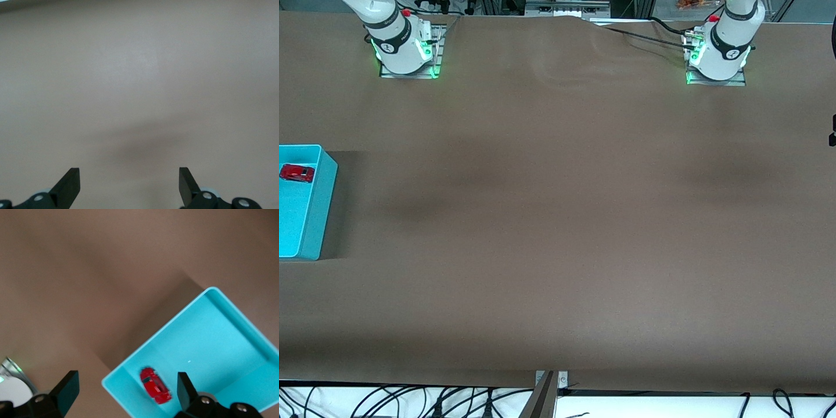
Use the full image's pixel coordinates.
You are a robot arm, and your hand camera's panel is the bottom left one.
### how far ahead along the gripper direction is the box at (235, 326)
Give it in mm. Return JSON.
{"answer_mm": 220}

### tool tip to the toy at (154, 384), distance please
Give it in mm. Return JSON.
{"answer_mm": 256}

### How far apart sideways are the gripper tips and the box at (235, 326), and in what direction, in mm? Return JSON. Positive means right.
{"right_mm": 229}

